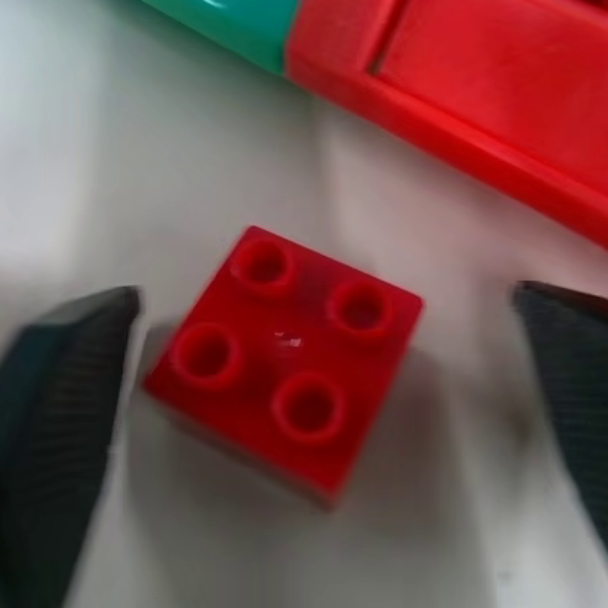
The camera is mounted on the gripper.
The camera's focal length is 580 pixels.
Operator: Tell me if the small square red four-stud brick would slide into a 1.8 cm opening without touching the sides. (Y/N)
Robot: N
